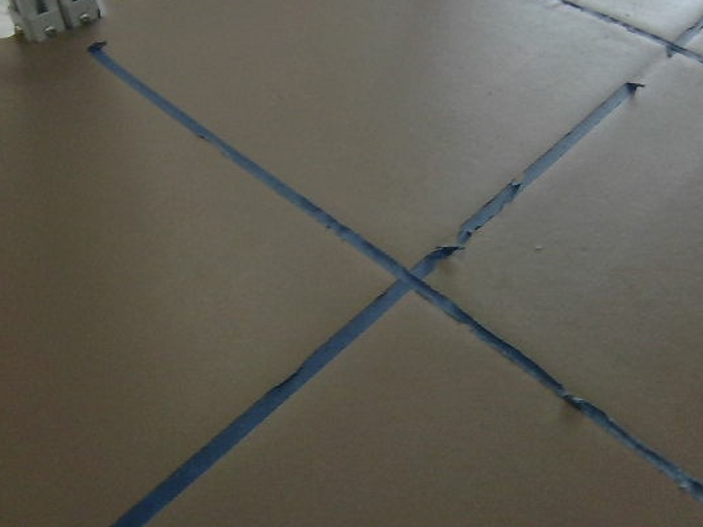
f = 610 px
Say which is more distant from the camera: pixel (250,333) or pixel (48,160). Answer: pixel (48,160)
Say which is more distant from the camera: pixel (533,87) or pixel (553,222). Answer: pixel (533,87)
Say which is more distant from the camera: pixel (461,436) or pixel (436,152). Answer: pixel (436,152)
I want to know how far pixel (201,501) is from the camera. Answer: 11.1 in
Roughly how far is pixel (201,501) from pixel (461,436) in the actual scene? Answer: 5.1 in
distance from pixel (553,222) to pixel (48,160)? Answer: 13.6 in
